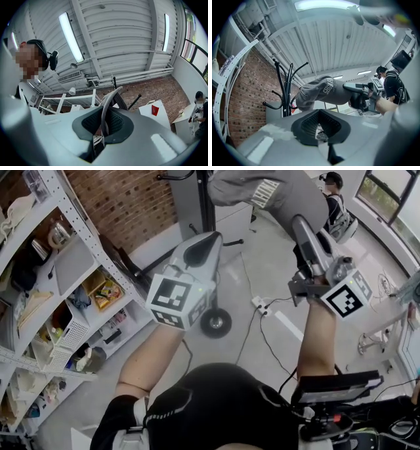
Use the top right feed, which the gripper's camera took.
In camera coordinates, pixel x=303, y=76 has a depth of 229.6 cm.
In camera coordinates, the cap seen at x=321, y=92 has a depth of 18.0 cm.
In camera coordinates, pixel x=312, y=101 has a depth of 17.4 cm.
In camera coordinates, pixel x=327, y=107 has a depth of 354.2 cm.
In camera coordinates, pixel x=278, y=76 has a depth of 18.1 cm.
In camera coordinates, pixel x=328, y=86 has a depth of 17.6 cm.
